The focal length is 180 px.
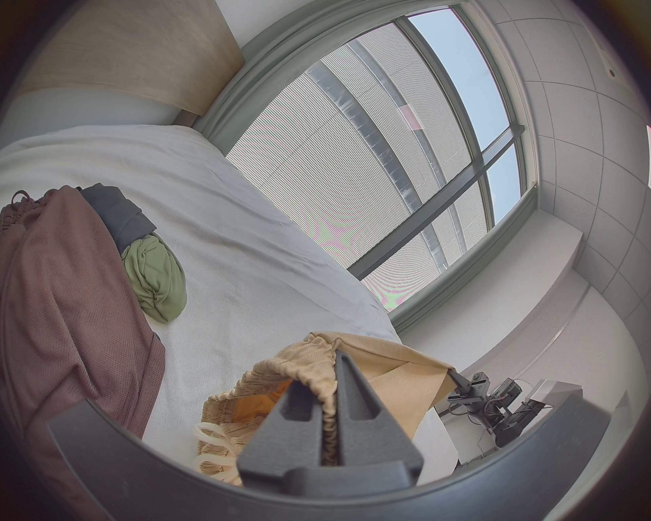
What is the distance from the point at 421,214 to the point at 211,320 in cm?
161.1

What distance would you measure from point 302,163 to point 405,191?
33.56 inches

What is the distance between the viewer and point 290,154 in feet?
3.359

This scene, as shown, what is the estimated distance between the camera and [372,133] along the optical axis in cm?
103.9

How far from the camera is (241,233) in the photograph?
50.2cm

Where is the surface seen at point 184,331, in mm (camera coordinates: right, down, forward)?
(-209, 105, 206)

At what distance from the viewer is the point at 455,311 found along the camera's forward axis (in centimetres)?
172.6

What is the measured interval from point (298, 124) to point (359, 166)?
0.500 metres

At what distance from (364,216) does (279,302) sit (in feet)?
3.702

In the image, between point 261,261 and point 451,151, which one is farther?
point 451,151

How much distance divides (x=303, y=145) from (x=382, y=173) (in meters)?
0.618

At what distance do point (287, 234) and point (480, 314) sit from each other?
2.154 meters

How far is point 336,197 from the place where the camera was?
1248mm

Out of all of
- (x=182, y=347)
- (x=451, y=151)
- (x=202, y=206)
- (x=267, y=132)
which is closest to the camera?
(x=182, y=347)

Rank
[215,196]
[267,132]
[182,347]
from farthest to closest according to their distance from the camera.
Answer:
[267,132] > [215,196] > [182,347]

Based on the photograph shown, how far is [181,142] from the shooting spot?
499mm

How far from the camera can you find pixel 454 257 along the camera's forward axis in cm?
172.1

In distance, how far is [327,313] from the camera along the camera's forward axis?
0.612 m

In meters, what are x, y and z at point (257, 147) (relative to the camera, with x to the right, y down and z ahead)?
(-0.424, -0.712, 0.950)

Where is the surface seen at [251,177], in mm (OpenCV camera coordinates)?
(-486, -543, 1036)

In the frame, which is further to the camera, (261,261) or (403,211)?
(403,211)

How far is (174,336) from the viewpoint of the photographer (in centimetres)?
18.8

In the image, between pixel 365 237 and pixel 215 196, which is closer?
pixel 215 196
